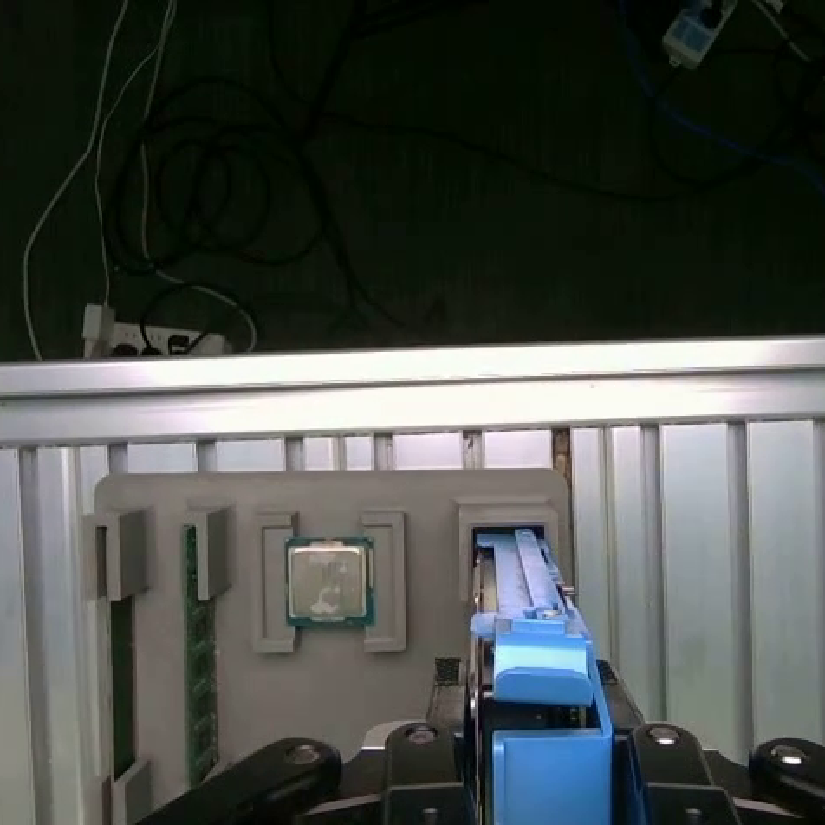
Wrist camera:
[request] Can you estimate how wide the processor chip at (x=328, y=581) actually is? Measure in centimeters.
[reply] 3.7 cm
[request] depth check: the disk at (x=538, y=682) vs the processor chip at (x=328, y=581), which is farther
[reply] the processor chip
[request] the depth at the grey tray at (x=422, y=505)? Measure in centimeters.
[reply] 29.9 cm
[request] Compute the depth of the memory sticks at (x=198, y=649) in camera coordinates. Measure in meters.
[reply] 0.281 m
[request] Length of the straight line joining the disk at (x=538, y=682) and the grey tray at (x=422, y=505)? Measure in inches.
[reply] 7.0 in
